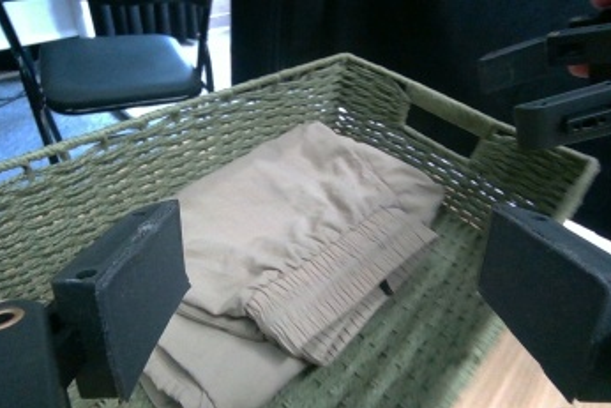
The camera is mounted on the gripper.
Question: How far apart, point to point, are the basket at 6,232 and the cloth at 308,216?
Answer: around 21.9 cm

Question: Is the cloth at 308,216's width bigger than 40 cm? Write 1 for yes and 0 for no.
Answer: 0

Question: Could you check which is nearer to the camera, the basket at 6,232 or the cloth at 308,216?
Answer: the basket

